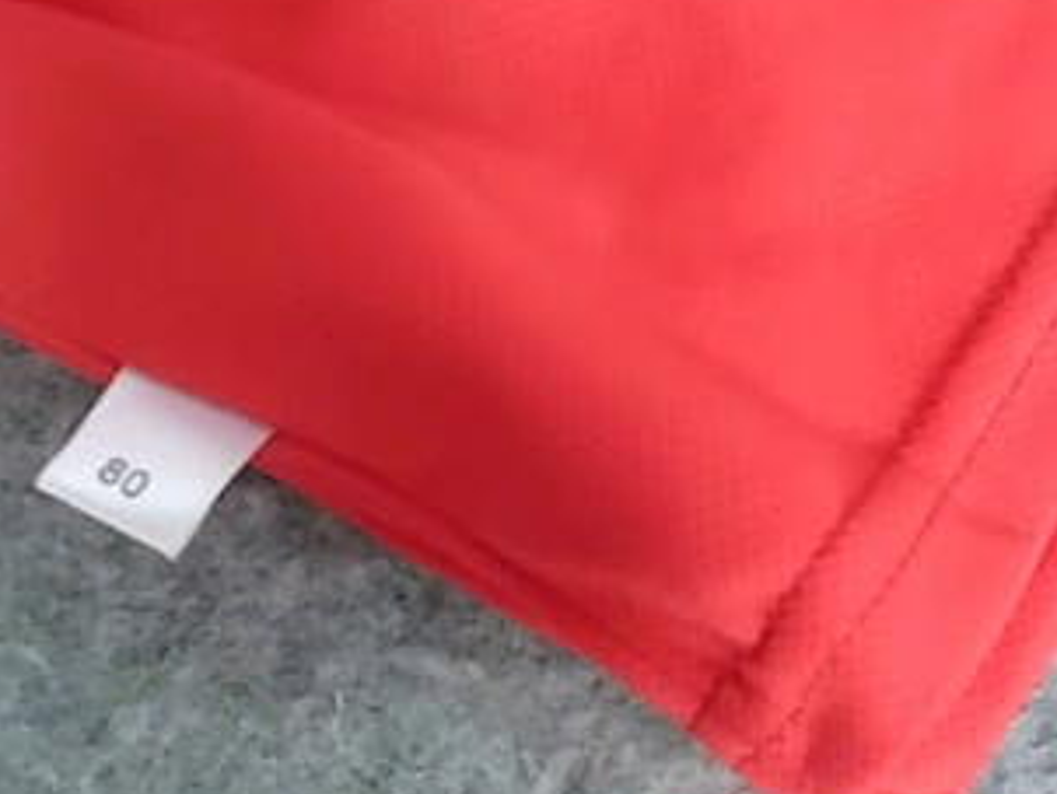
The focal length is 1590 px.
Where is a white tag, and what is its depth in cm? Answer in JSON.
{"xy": [148, 466], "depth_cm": 16.5}
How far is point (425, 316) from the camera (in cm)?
16.5
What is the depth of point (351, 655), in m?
0.175
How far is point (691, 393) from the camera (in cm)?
16.5
